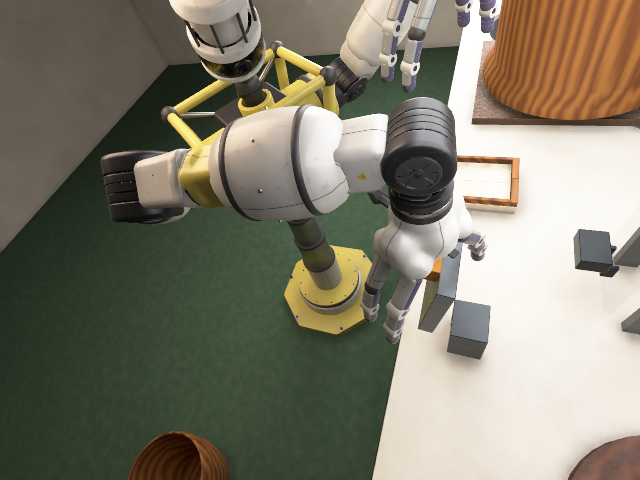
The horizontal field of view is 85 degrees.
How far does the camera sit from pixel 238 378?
1958mm

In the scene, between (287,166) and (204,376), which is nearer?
(287,166)

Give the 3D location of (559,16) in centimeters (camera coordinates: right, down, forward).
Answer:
(68.2, -63.6, 99.3)

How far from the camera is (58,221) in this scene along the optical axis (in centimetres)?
318.6

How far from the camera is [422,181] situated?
0.393 meters

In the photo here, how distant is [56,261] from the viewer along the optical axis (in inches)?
113.42

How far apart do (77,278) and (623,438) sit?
320.5cm

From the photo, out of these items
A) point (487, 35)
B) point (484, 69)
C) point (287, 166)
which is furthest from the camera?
point (487, 35)

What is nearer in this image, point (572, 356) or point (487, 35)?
point (572, 356)

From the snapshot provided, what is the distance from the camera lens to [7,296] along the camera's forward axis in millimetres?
2782

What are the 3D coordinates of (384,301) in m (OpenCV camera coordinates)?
(0.372, 0.355, 2.012)

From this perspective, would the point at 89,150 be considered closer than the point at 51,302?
No

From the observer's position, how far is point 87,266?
9.055 feet

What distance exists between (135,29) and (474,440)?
5018mm

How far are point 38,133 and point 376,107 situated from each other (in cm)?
314.9

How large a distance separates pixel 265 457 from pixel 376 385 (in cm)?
64.4

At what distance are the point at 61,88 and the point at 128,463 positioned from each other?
11.281 feet

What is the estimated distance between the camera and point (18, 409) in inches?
85.75

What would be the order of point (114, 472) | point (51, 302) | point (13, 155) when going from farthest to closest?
point (13, 155)
point (51, 302)
point (114, 472)

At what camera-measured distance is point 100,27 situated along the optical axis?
12.058 ft

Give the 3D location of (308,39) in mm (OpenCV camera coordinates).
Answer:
(-121, -2104, 3660)

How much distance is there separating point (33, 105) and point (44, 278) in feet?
5.433

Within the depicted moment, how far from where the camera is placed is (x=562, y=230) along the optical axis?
1.015 metres
